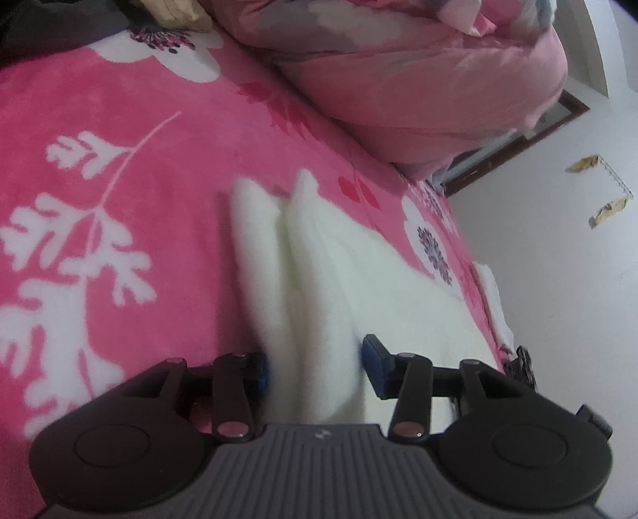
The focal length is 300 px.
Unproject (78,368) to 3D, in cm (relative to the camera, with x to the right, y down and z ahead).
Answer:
(-8.3, 3.2, 7.6)

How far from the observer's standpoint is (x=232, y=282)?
154 mm

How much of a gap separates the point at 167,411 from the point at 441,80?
1.480 ft

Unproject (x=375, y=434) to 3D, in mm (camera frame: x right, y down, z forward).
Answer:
(13, 35, 60)

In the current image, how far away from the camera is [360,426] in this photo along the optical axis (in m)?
0.064

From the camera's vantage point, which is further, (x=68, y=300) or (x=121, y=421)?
(x=68, y=300)

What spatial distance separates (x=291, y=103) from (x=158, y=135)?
275 millimetres

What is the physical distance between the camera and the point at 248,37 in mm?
315

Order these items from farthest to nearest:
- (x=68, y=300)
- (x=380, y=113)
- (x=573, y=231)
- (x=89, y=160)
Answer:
1. (x=573, y=231)
2. (x=380, y=113)
3. (x=89, y=160)
4. (x=68, y=300)

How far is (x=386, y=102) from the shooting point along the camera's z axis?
0.371 metres

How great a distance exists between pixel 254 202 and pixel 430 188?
0.975m

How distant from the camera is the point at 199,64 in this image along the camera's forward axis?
0.797 ft

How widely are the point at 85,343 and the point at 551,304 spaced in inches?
73.88

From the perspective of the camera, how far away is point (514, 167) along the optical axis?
5.700ft

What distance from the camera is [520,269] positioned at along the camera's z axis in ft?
4.996

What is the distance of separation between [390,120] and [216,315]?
413 millimetres

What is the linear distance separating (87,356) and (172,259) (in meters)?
0.063

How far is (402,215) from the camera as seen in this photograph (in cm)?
51.6

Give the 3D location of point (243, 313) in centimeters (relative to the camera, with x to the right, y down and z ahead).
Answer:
(-3.8, 1.9, 14.9)

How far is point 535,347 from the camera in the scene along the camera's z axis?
4.327ft

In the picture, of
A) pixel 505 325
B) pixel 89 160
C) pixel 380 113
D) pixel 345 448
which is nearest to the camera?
pixel 345 448

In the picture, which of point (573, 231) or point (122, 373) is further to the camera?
point (573, 231)

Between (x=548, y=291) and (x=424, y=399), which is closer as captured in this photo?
(x=424, y=399)
